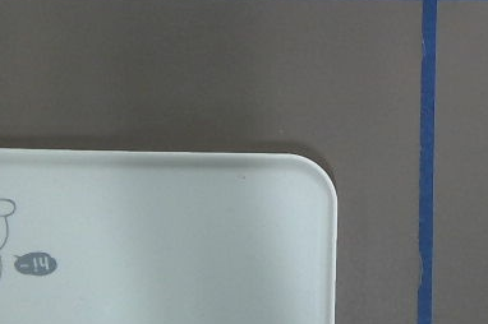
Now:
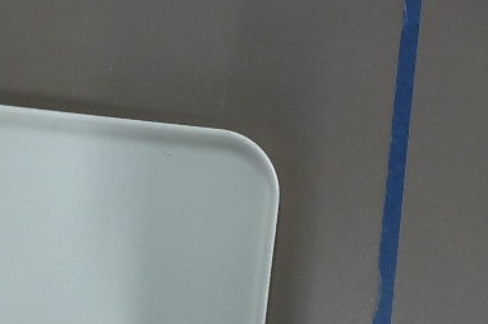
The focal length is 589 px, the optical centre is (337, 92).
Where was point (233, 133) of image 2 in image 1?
[294, 155]
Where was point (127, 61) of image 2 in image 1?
[200, 104]
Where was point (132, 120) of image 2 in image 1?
[210, 152]
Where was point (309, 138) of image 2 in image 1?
[355, 153]
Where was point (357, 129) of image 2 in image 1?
[392, 142]
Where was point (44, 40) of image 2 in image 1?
[128, 92]
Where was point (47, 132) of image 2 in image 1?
[141, 168]
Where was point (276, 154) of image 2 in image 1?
[330, 168]
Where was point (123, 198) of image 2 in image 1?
[209, 215]
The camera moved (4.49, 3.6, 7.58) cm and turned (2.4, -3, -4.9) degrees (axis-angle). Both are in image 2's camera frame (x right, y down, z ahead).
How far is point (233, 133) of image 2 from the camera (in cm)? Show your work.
Same point in image 1: (294, 155)
Lens distortion: small
Without the rotation = (294, 155) rotated by (-2.4, 3, 4.9) degrees = (318, 177)
Shift in x = 318 − 233 = 85 px
Pixels from centre = 318 − 337 = -19 px
Depth = (focal length × move right − pixels from centre × move ahead) / shift = (589 × 4.49 − (-19) × 7.58) / 85 = (2644.61 − (-144.02)) / 85 = 2788.63 / 85 = 32.8 cm
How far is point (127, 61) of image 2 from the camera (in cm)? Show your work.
Same point in image 1: (200, 104)
Lens distortion: small
Without the rotation = (200, 104) rotated by (-2.4, 3, 4.9) degrees = (230, 118)
Shift in x = 230 − 127 = 103 px
Pixels from centre = 230 − 337 = -107 px
Depth = (focal length × move right − pixels from centre × move ahead) / shift = (589 × 4.49 − (-107) × 7.58) / 103 = (2644.61 − (-811.06)) / 103 = 3455.67 / 103 = 33.6 cm
